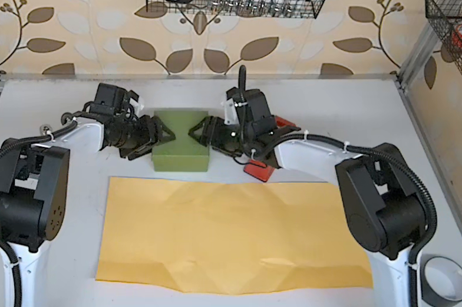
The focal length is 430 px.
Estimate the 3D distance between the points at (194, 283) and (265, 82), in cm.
59.8
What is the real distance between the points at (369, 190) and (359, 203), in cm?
2.2
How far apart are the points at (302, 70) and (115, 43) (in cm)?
53.3
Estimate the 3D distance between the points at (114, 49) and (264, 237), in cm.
62.9
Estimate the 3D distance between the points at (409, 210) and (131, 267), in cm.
54.6
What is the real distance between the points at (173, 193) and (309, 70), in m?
0.557
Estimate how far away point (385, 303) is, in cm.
60.4
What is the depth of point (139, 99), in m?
0.999
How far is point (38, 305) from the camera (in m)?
0.639
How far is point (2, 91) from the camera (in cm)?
121.3
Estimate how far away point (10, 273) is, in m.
0.600
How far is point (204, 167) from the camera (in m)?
1.035
